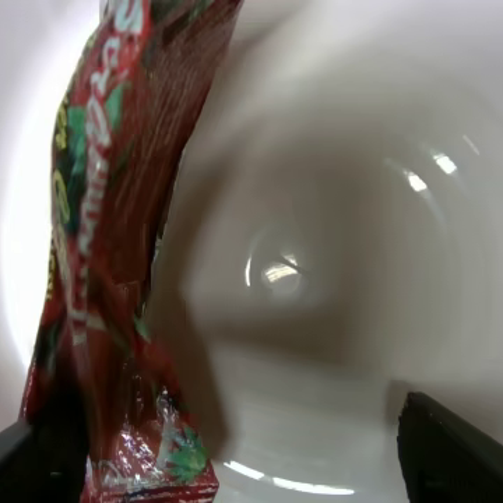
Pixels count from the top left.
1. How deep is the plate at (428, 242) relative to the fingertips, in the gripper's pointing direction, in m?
About 0.017 m.
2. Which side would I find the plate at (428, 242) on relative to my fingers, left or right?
Right.
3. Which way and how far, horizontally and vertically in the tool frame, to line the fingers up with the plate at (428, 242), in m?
Right 0.040 m; up 0.032 m.
